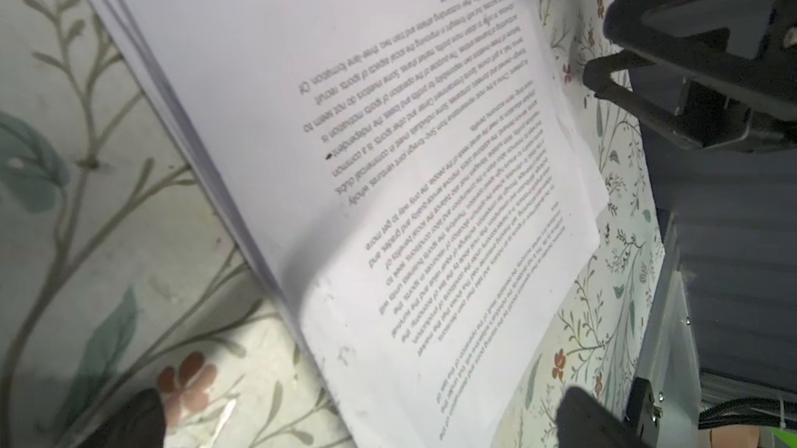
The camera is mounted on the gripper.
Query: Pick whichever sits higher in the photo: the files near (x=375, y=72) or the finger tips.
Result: the files near (x=375, y=72)
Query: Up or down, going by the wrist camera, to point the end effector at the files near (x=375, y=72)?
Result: up
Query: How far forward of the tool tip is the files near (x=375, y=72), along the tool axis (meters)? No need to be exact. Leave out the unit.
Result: 0.09
